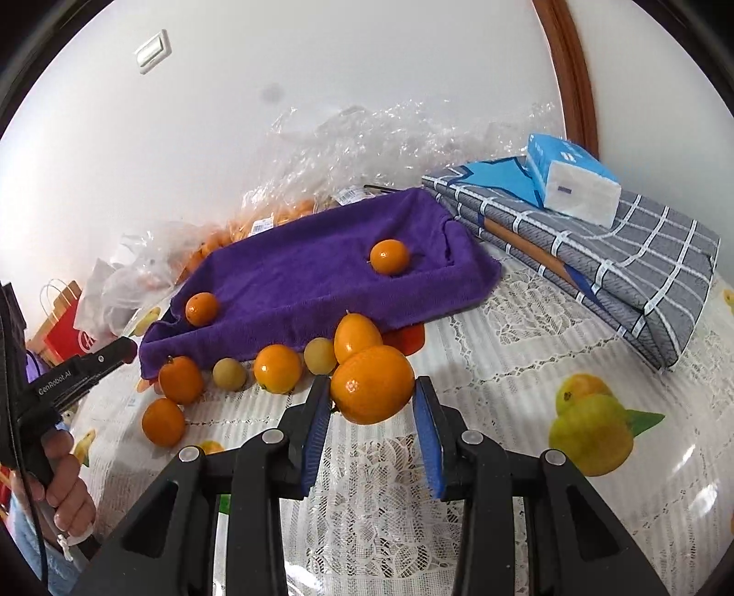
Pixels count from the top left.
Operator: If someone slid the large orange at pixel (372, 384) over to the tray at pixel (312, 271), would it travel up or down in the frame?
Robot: up
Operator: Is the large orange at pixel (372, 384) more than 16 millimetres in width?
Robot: yes
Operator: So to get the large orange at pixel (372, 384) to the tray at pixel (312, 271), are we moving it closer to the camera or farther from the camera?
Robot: farther
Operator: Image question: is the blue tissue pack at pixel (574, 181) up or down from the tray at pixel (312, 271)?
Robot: up
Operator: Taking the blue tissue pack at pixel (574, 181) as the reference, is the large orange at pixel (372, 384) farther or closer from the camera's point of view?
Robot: closer
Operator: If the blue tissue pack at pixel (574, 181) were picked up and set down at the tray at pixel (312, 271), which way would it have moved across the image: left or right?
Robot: left
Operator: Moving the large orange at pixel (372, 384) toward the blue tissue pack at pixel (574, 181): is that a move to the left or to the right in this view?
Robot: right
